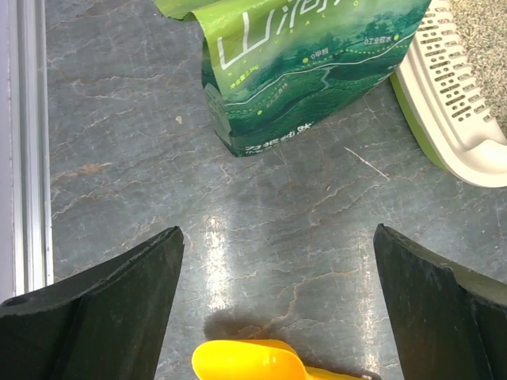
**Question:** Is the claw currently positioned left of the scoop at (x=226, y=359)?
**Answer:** no

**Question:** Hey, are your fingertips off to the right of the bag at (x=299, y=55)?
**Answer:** no

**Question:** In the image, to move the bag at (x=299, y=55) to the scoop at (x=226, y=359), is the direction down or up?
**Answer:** down

